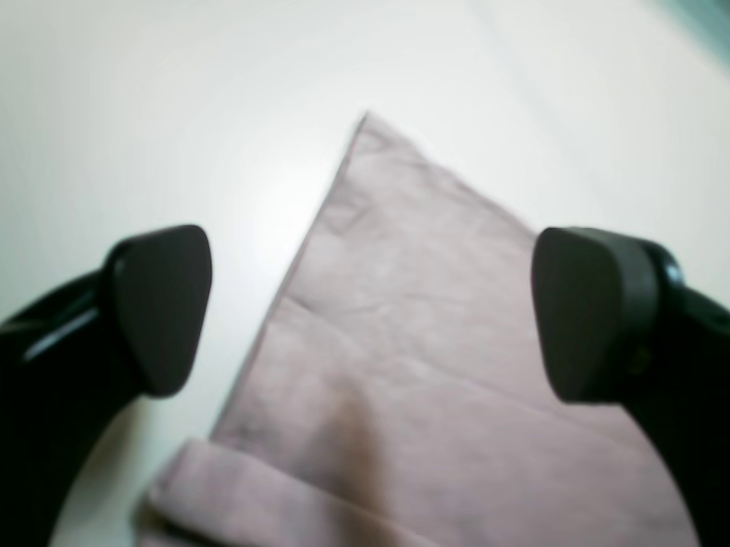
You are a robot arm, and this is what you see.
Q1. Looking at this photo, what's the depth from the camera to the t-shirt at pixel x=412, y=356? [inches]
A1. 8.4in

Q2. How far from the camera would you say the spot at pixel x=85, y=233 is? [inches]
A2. 7.4in

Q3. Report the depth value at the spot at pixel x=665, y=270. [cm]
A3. 6.4cm

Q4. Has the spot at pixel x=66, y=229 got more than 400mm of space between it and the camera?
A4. No

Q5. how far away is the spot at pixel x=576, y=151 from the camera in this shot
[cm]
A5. 29.8cm

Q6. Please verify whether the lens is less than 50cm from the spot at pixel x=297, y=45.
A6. Yes

